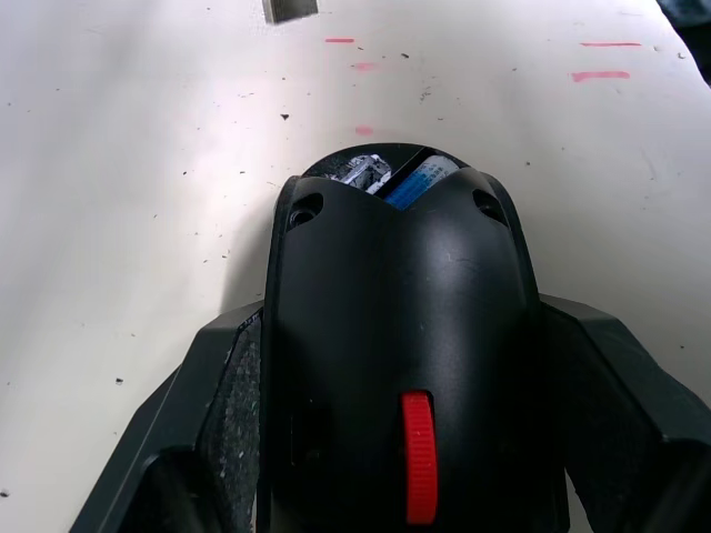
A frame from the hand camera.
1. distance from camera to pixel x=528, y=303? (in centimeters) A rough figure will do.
9 centimeters
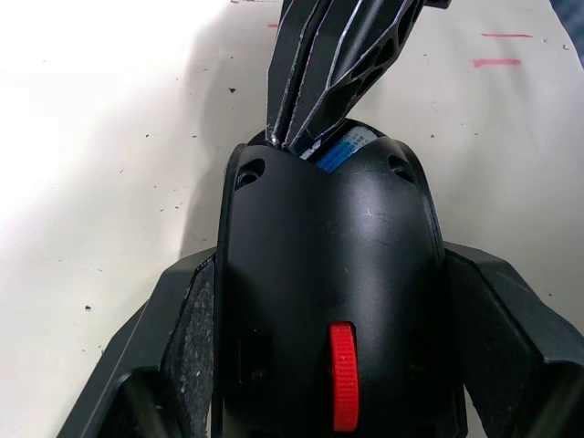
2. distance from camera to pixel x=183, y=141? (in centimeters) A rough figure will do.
14 centimeters
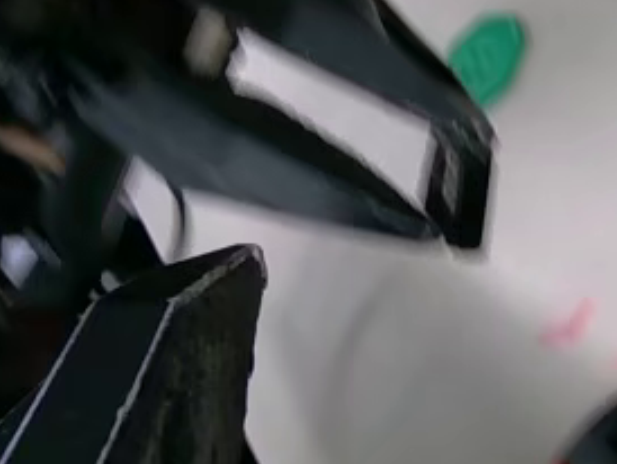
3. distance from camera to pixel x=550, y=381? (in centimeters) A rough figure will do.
27 centimeters
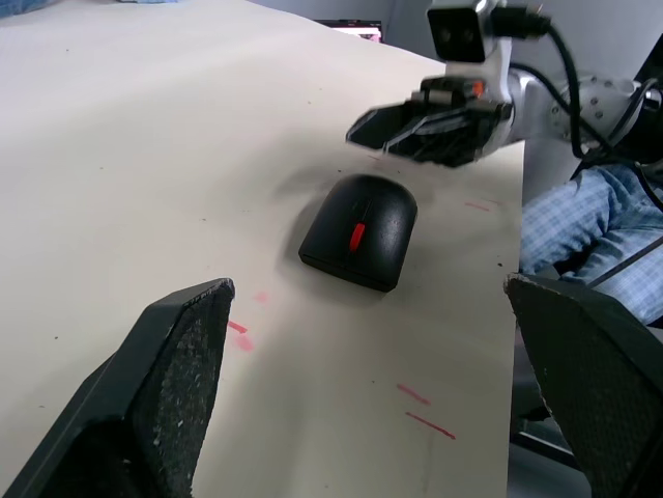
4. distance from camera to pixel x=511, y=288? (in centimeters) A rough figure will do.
10 centimeters
